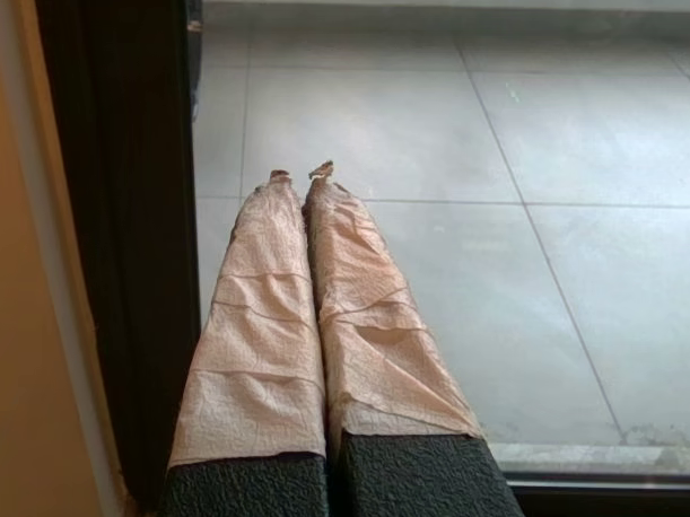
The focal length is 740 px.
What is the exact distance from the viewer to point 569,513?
1030 millimetres

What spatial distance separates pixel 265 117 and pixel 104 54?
131.9cm

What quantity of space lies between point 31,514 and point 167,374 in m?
0.22

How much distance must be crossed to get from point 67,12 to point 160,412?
1.531ft

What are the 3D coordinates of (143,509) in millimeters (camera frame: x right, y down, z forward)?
(-260, 326, 929)

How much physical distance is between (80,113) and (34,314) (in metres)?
0.17

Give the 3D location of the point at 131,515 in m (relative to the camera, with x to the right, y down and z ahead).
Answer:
(-0.262, 0.316, 0.878)

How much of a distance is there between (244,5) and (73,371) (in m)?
1.70

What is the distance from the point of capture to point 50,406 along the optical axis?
641 mm

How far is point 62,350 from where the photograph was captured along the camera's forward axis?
594 millimetres

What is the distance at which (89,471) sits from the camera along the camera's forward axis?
71.4 centimetres

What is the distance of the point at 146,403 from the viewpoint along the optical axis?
31.06 inches

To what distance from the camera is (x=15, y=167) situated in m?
0.47

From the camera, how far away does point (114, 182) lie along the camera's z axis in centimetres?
59.3

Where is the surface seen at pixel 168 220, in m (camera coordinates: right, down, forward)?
(-0.154, -0.033, 0.627)

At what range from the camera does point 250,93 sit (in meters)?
1.91

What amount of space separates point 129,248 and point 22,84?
0.688 feet

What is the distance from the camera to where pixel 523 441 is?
45.88 inches
